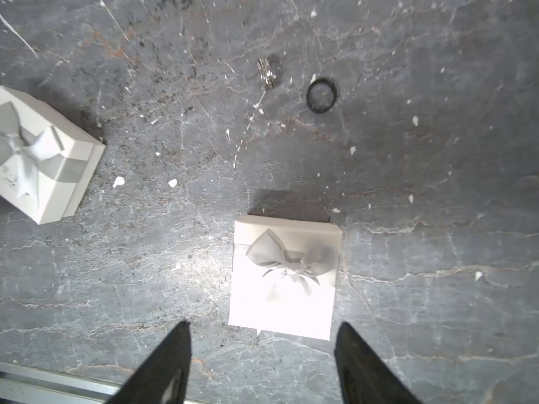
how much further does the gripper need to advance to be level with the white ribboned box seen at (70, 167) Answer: ~112 mm
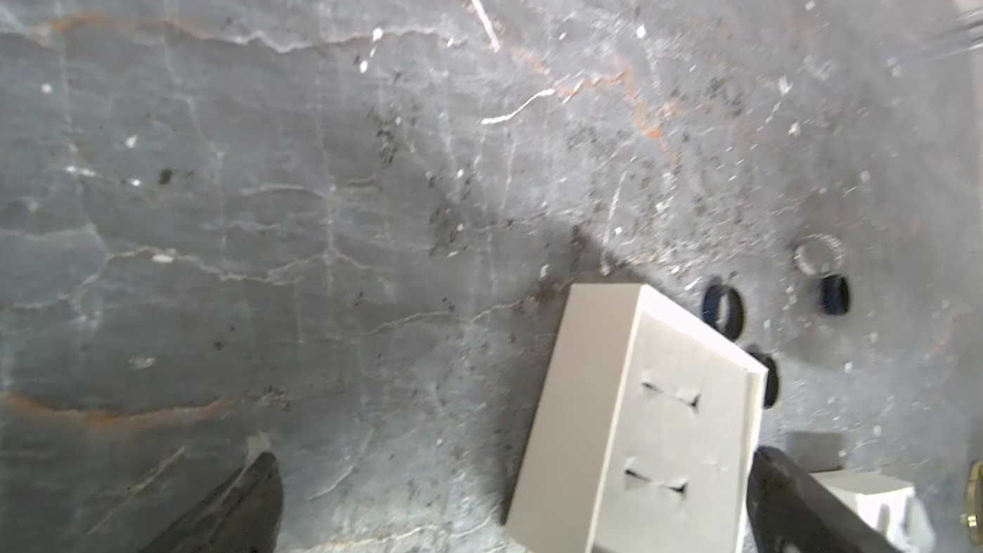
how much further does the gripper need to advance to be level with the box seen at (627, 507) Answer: ~24 mm
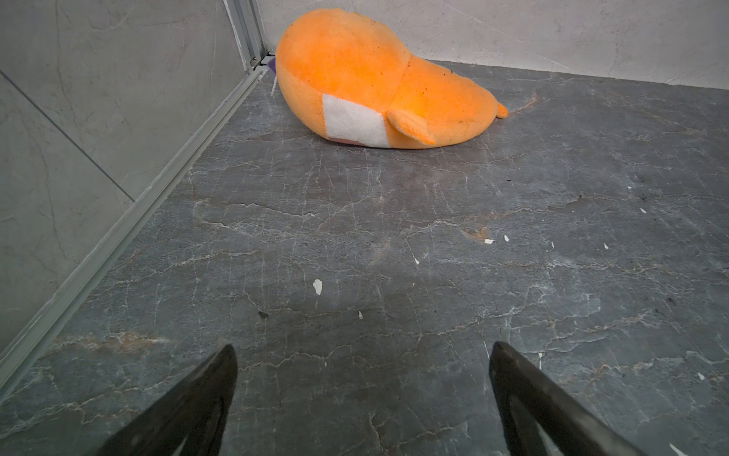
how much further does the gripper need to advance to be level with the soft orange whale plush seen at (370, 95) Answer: ~151 mm
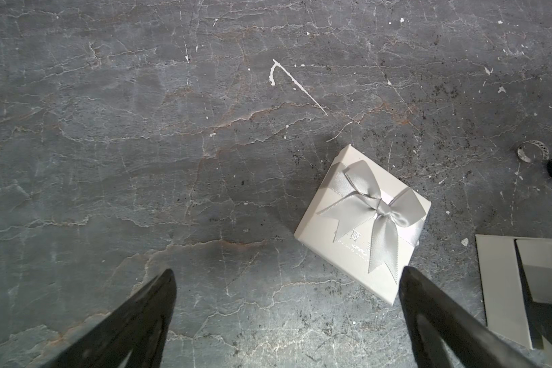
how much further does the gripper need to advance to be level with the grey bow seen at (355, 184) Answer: ~71 mm
